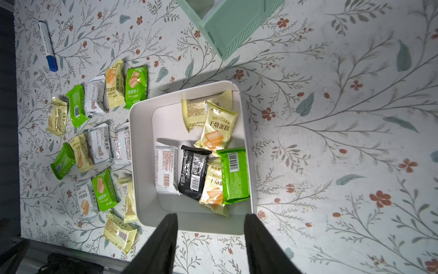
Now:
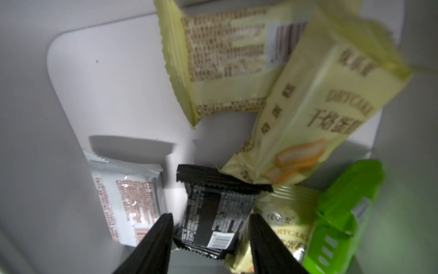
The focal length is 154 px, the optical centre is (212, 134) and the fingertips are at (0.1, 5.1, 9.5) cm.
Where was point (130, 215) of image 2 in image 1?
[163, 167]
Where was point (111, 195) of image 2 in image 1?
[159, 157]
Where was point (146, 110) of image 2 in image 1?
[176, 128]
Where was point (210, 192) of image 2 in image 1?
[190, 151]
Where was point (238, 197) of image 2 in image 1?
[199, 155]
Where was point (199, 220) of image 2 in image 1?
[186, 165]
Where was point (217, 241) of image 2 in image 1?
[194, 181]
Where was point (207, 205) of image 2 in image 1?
[189, 157]
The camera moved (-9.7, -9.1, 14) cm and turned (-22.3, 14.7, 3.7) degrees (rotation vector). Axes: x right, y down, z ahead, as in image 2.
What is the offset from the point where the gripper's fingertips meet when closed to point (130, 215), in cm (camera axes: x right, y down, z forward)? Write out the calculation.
Match in image 1: (163, 167)
Lens distortion: small
Corrected for the turn = (163, 167) rotated by (22.3, -14.7, -3.7) degrees = (116, 111)
Parallax in y = 111 - 215 = -104 px
Pixels from centre = 111 - 134 = -23 px
Depth = (focal length * move down - pixels from centre * move ahead) / parallax = (154 * (-9.1) - (-23) * 14) / (-104) = (-1401.4 - (-322)) / (-104) = -1079.4 / (-104) = 10.4 cm
Right of the camera ≈ -5.5 cm
Down from the camera ≈ 5.2 cm
From the fingertips = (right, down, depth) - fingertips = (-5.5, 5.2, 10.4) - (0.1, 5.1, 9.5) = (-5.6, 0.1, 0.9) cm
Between the fingers? no
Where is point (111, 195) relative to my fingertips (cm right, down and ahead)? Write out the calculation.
Match in image 1: (159, 157)
Lens distortion: small
Corrected for the turn = (159, 157) rotated by (22.3, -14.7, -3.7) degrees = (108, 100)
Parallax in y = 100 - 195 = -95 px
Pixels from centre = 100 - 134 = -34 px
Depth = (focal length * move down - pixels from centre * move ahead) / parallax = (154 * (-9.1) - (-34) * 14) / (-95) = (-1401.4 - (-476)) / (-95) = -925.4 / (-95) = 9.7 cm
Right of the camera ≈ -6.4 cm
Down from the camera ≈ 3.6 cm
From the fingertips = (right, down, depth) - fingertips = (-6.4, 3.6, 9.7) - (0.1, 5.1, 9.5) = (-6.5, -1.5, 0.2) cm
Between the fingers? no
